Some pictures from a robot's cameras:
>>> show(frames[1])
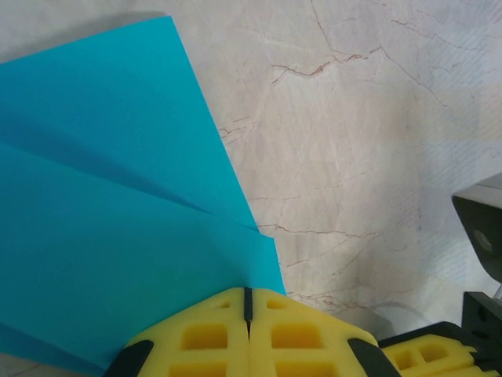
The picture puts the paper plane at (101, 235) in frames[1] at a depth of 6.4 cm.
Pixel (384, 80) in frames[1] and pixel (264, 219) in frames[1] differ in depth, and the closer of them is pixel (264, 219) in frames[1].
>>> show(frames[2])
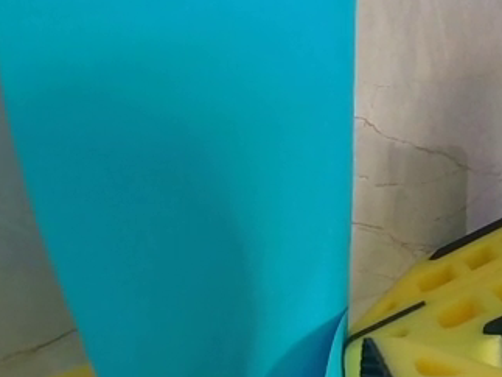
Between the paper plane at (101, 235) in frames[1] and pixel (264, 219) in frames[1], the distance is 5.0 cm.
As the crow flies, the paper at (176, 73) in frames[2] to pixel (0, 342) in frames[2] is 4.8 cm.
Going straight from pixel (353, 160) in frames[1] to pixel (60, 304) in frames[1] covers 11.2 cm.
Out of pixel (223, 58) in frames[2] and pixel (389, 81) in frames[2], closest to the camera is pixel (223, 58) in frames[2].
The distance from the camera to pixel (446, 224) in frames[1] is 21.9 cm.
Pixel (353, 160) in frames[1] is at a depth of 12.9 cm.
